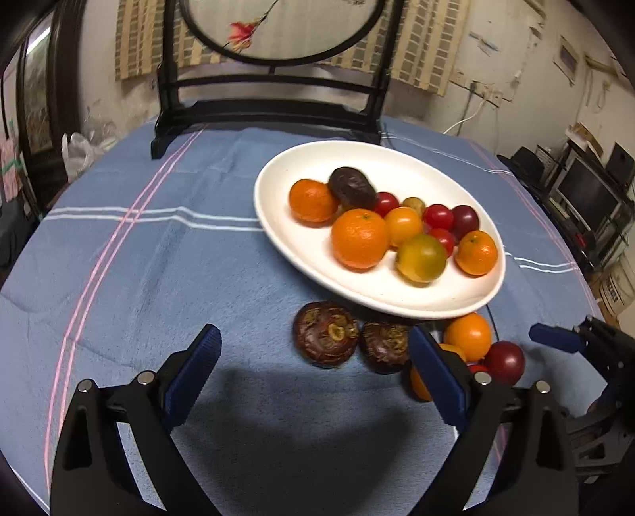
**Question:** Depth check: which is nearer the camera, the surface at (314,416) or the surface at (494,146)?
**Answer:** surface at (314,416)

**Question:** Depth check: which is nearer the camera, the surface at (406,403) or the surface at (203,355)?
**Answer:** surface at (203,355)

**Question:** Depth check: which is nearer the camera, the surface at (437,124) or the surface at (149,153)?
**Answer:** surface at (149,153)

**Question:** What's the camera's distance to the surface at (366,64)? Report lengths in cm. Just the number.
**Answer:** 69.7

**Question:** Find the real distance, not the image one, between the surface at (366,64) and the surface at (494,146). Report lengths in cm. Just the number.
**Answer:** 84.0

**Question:** Calculate the distance from the surface at (437,124) to the surface at (203,355). Report lengths in cm. Just the number.
**Answer:** 126.3

